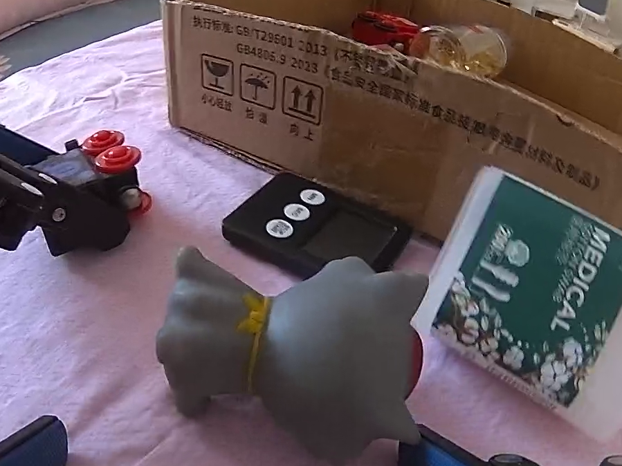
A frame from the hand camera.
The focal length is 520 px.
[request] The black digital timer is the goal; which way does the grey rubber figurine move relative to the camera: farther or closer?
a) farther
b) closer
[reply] a
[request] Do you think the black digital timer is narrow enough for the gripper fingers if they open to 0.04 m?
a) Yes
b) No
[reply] b
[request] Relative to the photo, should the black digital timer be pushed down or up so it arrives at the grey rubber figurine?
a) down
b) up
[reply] a
